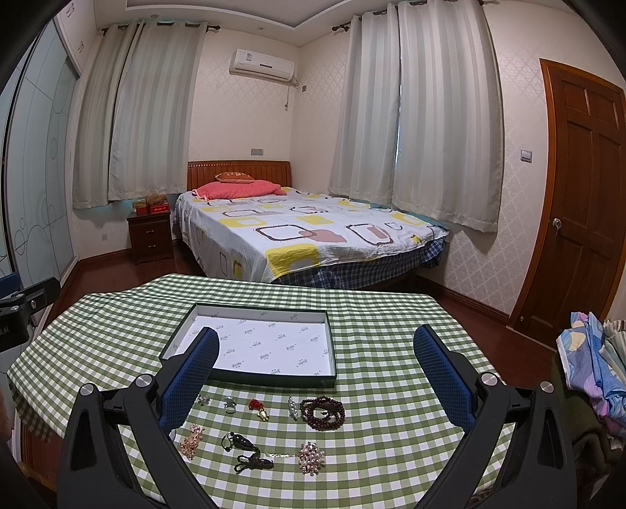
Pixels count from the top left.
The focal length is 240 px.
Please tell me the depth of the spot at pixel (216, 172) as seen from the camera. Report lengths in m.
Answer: ~2.449 m
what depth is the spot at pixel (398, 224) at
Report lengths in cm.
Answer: ~152.0 cm
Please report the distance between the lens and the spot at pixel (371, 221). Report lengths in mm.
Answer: ~1476 mm
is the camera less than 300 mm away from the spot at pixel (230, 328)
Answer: No
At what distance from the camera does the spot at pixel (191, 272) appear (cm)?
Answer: ~186.4 cm
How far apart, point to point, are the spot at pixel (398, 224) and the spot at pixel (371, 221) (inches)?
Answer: ~8.1 in
